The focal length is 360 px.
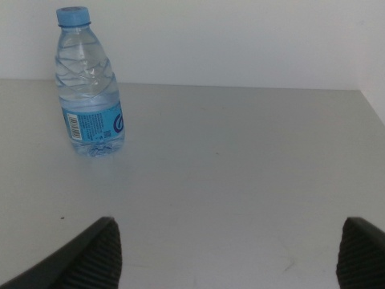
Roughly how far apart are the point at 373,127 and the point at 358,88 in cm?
14.1

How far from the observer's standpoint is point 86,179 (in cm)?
39.9

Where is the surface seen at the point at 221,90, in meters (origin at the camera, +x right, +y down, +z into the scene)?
(0.051, -0.092, 0.623)

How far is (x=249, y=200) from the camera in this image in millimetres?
361

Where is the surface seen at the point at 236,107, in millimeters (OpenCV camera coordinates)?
(68, -57, 561)

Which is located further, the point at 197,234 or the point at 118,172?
the point at 118,172

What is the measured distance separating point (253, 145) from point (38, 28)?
413 millimetres

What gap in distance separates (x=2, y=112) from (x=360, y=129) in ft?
1.700

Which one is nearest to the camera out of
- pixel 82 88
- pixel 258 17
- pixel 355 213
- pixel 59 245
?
pixel 59 245

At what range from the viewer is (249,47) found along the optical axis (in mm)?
593

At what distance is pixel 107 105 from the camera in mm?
415

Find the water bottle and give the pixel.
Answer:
[90,88]

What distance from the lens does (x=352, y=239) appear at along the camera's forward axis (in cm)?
10.6

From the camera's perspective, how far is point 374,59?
584 millimetres

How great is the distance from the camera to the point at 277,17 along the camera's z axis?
56.5cm

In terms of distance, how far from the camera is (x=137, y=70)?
0.634 meters

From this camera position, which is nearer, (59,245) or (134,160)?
(59,245)

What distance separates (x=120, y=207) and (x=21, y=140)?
201 mm
